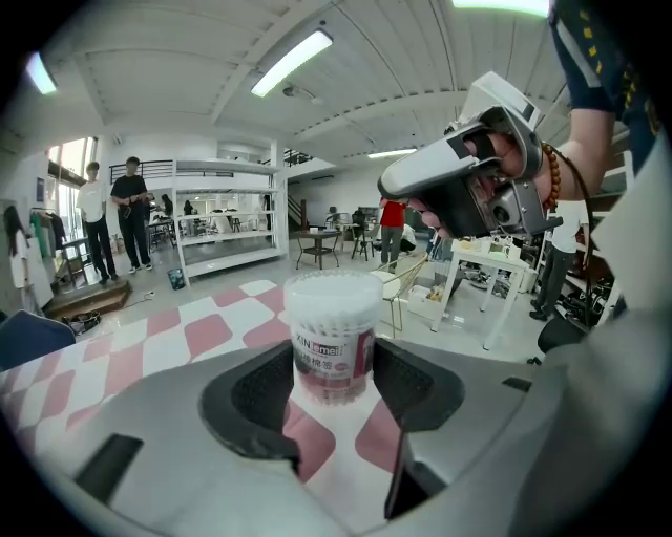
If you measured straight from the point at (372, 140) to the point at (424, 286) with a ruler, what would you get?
Estimated: 3.70 meters.

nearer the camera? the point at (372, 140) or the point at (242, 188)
That's the point at (242, 188).

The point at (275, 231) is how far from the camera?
Roughly 3.35 meters.

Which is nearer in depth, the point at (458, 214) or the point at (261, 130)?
Should be the point at (458, 214).

